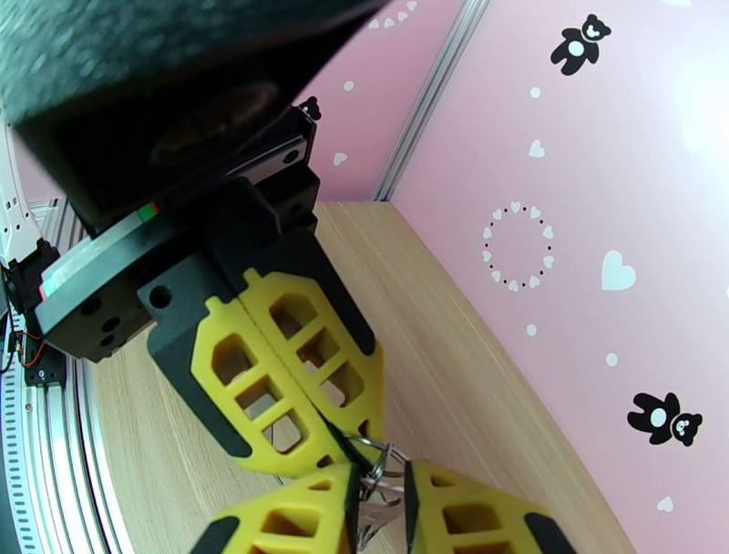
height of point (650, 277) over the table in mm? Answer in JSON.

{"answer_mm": 310}

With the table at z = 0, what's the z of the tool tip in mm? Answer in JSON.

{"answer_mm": 357}

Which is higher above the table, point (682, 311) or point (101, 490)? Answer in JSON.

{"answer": "point (682, 311)"}

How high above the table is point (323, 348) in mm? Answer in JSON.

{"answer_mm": 364}

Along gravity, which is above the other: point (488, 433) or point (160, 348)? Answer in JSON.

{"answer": "point (160, 348)"}

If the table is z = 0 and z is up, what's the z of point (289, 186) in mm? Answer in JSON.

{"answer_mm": 377}

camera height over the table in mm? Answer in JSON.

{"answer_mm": 446}

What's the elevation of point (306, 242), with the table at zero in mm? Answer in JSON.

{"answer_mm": 384}

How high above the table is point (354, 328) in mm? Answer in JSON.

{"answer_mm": 371}

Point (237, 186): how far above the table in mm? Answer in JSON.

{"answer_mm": 389}

